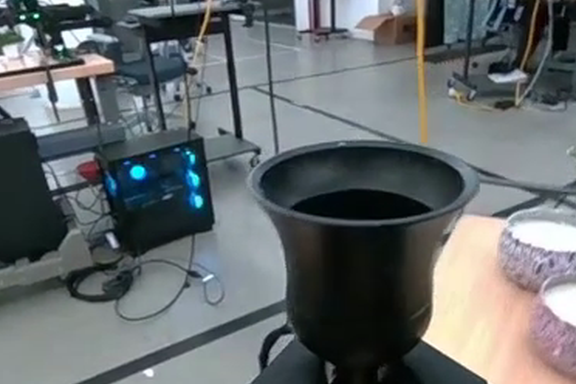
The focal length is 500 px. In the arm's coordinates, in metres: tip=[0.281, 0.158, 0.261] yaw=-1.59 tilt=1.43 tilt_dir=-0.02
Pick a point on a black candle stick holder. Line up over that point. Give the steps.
Black candle stick holder: at (364, 233)
Going straight down, the gripper lands at: (344, 340)
Gap right in the image ≈ -0.001 m
Gap up in the image ≈ -0.025 m (as if seen from straight overhead; perspective puts the point's pixel above the landing spot)
Image right, in the arm's axes = (cos(yaw), sin(yaw)) = (cos(-1.59), sin(-1.59)) = (-0.019, -1.000)
Image up, in the arm's axes = (-sin(yaw), cos(yaw)) = (1.000, -0.019)
Move = gap right × image right + gap up × image up = -0.001 × (-0.019, -1.000) + (-0.025) × (1.000, -0.019) = (-0.025, 0.001) m
Goal = tip + move = (0.281, 0.158) + (-0.025, 0.001) = (0.256, 0.159) m
Length of the move = √((-0.025)² + 0.001²) = 0.025 m
Already lined up (within 0.02 m)? 0.025 ≥ 0.02, so no
